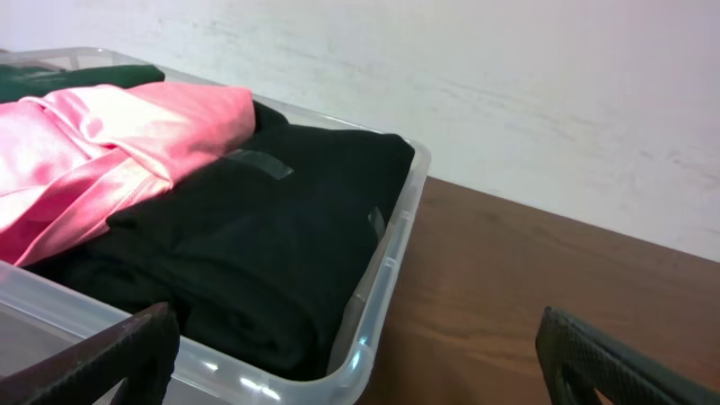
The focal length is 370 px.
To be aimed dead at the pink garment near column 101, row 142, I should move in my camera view up.
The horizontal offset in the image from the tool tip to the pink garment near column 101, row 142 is 141 mm to the left.
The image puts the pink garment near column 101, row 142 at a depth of 198 mm.
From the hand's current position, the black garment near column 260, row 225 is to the left.
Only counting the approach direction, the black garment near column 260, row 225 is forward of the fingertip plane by 88 mm.
